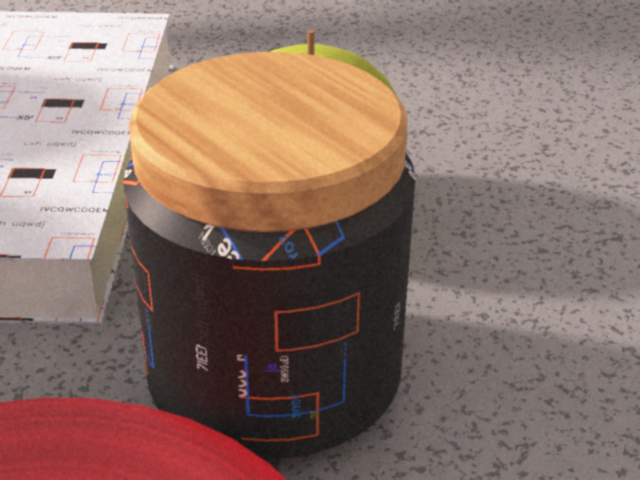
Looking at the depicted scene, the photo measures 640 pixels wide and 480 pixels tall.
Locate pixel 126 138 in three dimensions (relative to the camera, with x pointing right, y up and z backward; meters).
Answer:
(-0.075, 0.039, -0.409)

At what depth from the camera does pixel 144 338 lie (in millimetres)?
312

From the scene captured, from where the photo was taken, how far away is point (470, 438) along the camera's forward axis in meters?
0.321

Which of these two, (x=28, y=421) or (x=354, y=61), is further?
(x=354, y=61)

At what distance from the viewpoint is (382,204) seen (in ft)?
0.910

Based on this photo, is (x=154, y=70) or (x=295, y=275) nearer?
(x=295, y=275)

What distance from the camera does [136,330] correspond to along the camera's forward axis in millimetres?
360

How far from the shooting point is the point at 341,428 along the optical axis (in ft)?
1.007

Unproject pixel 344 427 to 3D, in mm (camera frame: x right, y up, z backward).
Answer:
(7, -55, -307)

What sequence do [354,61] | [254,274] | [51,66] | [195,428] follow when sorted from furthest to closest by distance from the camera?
[51,66] > [354,61] > [195,428] > [254,274]

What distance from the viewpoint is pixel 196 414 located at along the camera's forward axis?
30.4 centimetres

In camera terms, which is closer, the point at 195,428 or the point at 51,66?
the point at 195,428

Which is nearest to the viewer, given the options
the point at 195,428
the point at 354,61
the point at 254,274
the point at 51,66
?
the point at 254,274

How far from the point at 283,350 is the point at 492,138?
21.7cm

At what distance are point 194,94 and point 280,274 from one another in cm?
6.0

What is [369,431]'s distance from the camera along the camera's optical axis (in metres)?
0.323

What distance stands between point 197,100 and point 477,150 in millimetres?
197

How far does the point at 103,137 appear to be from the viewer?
409mm

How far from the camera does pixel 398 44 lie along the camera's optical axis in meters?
0.542

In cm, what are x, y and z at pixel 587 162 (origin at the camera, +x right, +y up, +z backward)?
(11.4, 3.3, -45.1)

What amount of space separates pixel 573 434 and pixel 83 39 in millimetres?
285

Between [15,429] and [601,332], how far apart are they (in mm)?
194

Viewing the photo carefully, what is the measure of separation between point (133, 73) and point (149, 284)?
0.187 m
